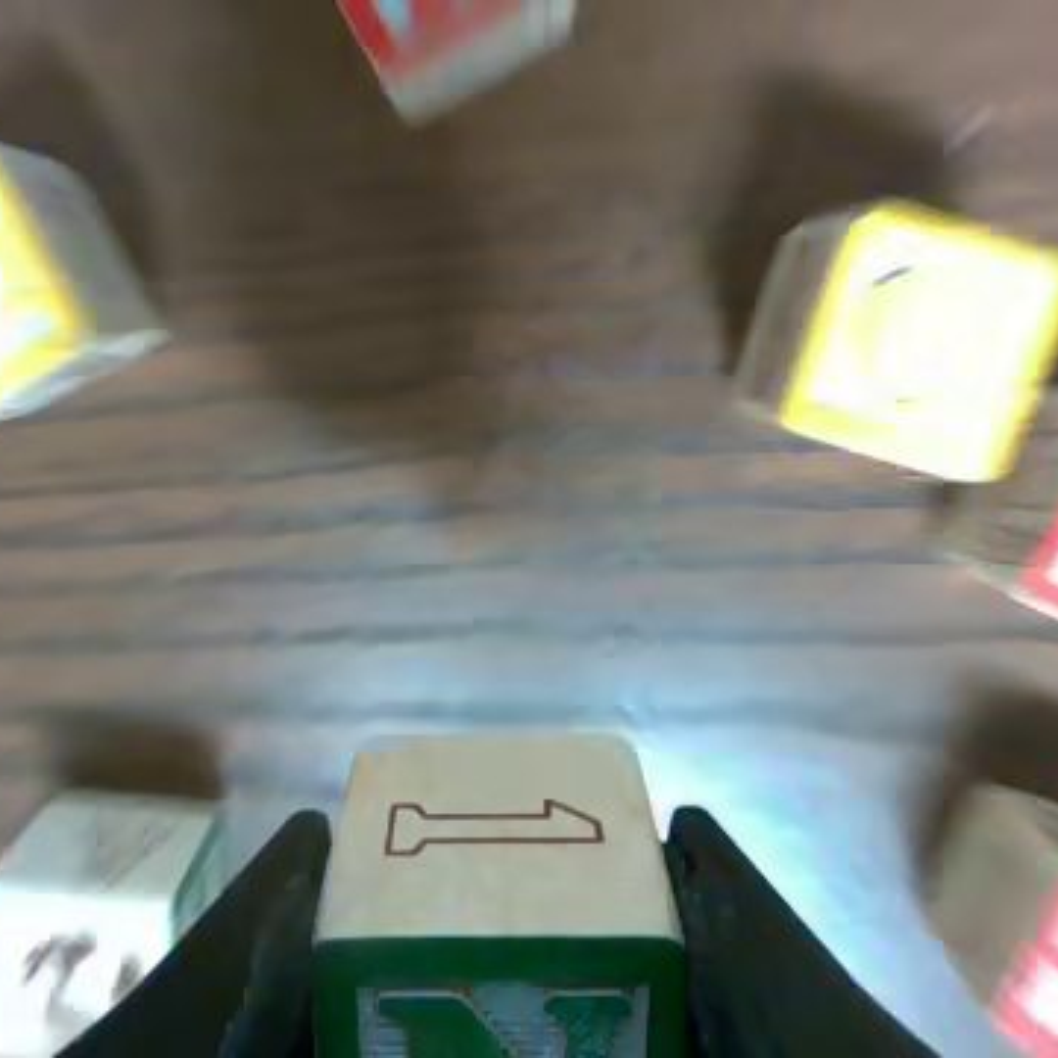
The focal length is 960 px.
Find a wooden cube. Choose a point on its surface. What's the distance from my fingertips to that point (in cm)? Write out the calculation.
Where the fingertips would meet: pixel (471, 868), depth ≈ 9.5 cm
Wooden cube: pixel (495, 921), depth ≈ 7.3 cm
Forward = object depth - fingertip depth = 7.3 - 9.5 = -2.2 cm
Right of the fingertips ≈ 0.2 cm
Down from the fingertips ≈ -0.4 cm
Distance = √(forward² + right² + down²) = √((-2.2)² + 0.2² + (-0.4)²) = 2.2 cm
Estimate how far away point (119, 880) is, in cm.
15.0
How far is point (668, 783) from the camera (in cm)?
17.2
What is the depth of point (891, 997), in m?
0.182
